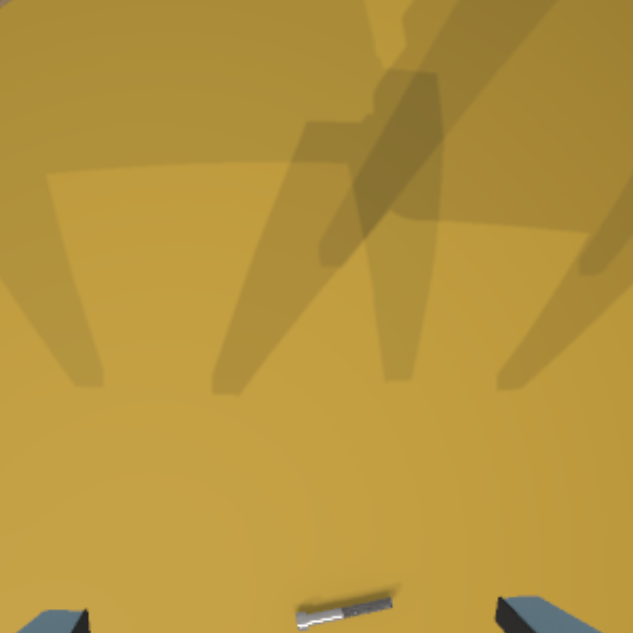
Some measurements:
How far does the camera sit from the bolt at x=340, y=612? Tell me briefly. Depth: 16.3cm.
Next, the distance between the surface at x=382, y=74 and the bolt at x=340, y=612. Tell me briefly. roughly 17.1cm
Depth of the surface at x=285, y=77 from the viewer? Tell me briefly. 17.2cm from the camera.
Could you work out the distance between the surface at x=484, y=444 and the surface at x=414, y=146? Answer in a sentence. The distance is about 9.6cm.
